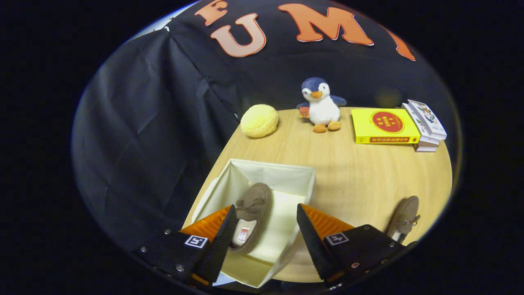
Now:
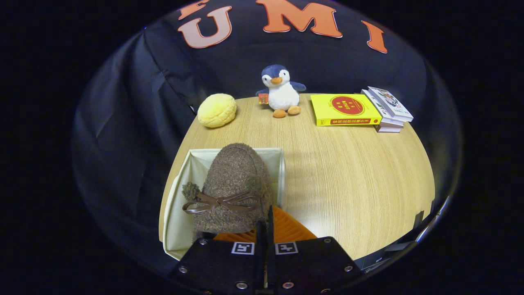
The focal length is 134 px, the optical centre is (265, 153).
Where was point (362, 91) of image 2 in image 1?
[403, 105]
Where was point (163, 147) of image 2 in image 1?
[206, 149]
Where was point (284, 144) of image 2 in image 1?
[321, 161]
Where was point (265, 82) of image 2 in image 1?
[305, 96]
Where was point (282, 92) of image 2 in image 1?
[322, 106]
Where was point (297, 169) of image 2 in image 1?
[329, 187]
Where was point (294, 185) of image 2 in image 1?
[324, 203]
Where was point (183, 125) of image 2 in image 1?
[226, 130]
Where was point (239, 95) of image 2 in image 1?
[280, 105]
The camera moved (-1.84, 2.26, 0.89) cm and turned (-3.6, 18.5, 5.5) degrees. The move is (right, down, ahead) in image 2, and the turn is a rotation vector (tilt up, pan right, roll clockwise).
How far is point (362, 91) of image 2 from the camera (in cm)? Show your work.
Match in image 1: (403, 105)
Lens distortion: too large to triangulate
Depth by eye ~ 46.8 cm
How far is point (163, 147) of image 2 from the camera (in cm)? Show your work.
Match in image 1: (206, 149)
Lens distortion: too large to triangulate
Depth by eye ~ 72.8 cm
